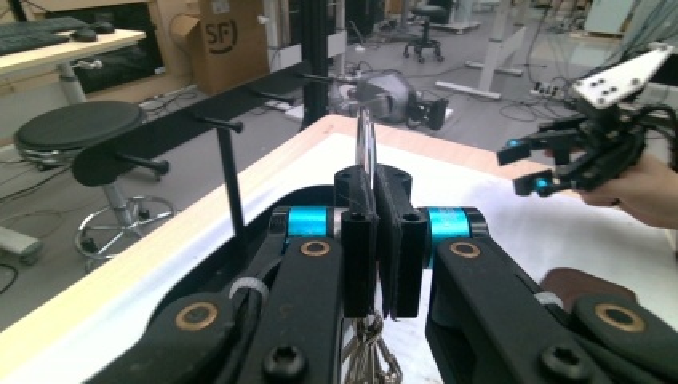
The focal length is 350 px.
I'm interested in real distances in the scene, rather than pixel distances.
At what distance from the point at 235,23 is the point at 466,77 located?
1.817m

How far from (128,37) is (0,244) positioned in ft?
2.784

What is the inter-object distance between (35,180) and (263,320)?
206.9 centimetres

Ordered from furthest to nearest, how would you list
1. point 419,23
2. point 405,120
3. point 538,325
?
point 419,23, point 405,120, point 538,325

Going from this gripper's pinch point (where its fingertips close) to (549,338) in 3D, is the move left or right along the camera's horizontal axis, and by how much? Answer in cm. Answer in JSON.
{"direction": "right", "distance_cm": 2.1}

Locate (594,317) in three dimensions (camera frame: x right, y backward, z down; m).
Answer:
(0.041, -0.055, 0.020)

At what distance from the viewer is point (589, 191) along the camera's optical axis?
1.190 ft

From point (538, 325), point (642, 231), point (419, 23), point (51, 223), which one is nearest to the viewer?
point (538, 325)

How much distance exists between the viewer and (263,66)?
2554mm

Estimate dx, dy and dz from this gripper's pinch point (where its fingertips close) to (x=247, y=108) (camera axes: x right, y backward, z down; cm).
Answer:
(-8.9, -18.5, -8.0)

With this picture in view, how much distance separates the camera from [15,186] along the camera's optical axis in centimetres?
154.7

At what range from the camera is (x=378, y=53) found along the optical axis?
334.9cm

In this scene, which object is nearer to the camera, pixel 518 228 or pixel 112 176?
pixel 112 176

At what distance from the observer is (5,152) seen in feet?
5.851

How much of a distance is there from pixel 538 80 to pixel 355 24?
1.822m

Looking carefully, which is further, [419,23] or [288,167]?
[419,23]

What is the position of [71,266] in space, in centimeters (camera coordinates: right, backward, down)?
(-91.4, -117.3, 25.4)

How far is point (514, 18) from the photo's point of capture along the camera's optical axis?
2613 mm

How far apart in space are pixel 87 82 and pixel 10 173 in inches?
29.98

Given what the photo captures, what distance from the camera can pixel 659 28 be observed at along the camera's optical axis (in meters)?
2.188

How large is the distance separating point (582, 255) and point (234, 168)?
0.398m

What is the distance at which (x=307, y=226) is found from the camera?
8.9 centimetres

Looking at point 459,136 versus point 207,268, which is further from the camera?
point 459,136

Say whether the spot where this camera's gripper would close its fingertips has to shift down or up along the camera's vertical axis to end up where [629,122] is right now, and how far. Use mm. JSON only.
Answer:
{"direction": "up", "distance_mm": 73}

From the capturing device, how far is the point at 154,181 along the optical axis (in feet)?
5.326

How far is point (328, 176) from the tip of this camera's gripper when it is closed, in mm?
417

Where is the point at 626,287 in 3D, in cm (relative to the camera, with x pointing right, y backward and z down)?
(27.4, -32.8, 9.1)
